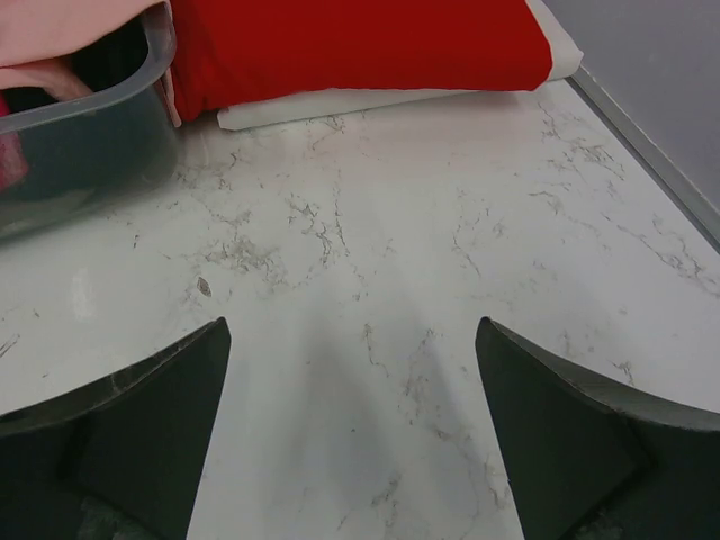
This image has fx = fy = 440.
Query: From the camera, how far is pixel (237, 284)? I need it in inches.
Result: around 9 in
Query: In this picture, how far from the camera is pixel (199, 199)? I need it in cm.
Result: around 27 cm
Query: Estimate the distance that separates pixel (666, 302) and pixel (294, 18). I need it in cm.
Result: around 27 cm
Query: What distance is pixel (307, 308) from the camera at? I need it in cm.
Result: around 23 cm
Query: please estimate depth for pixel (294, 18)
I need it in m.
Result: around 0.27 m
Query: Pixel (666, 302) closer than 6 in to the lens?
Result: no
